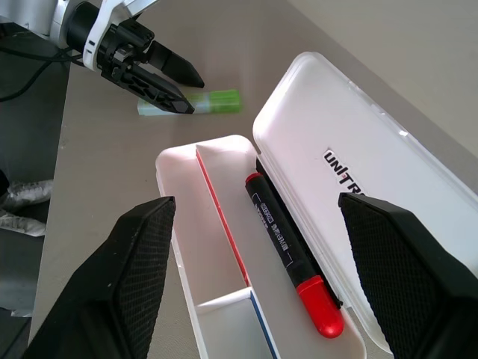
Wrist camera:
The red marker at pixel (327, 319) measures 0.6 inches across.
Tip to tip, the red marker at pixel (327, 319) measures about 5.1 inches.
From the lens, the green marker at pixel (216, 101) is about 12.7 inches away.
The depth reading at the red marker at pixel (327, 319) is 7.1 inches.
